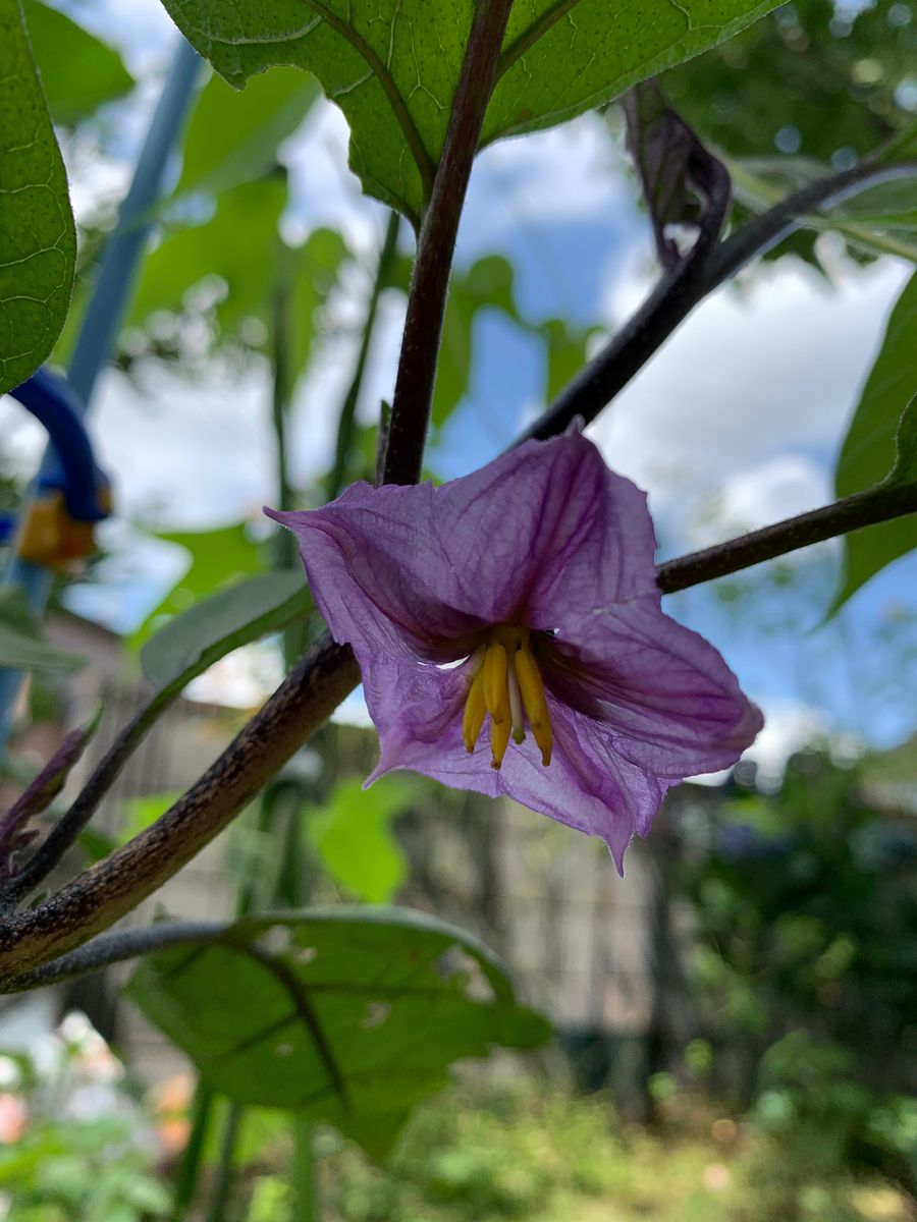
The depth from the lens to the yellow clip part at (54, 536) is 0.238m.
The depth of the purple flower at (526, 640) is 0.143m.
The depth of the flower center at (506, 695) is 0.143m.
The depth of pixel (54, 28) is 0.277m.
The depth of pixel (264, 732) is 0.137m.
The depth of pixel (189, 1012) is 0.199m.
